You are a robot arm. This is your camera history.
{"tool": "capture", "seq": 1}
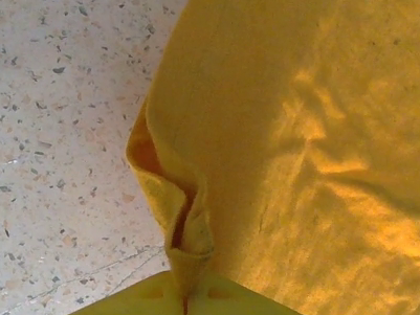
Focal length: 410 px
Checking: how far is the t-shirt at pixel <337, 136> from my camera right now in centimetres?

20.0

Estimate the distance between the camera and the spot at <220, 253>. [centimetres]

18.4

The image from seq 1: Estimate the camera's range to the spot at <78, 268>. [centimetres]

16.7

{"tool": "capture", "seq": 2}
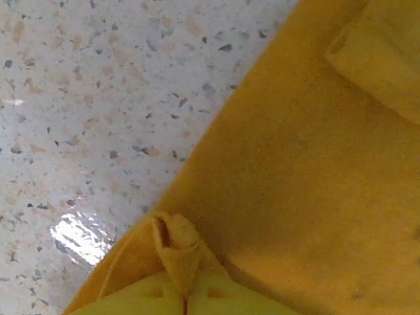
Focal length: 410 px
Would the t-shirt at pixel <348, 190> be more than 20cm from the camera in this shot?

No.

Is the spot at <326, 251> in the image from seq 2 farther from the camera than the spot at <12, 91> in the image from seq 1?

No.

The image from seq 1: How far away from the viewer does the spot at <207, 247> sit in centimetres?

9.9

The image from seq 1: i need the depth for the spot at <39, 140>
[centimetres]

15.7

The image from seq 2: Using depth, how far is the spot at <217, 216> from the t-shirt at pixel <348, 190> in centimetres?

3.2

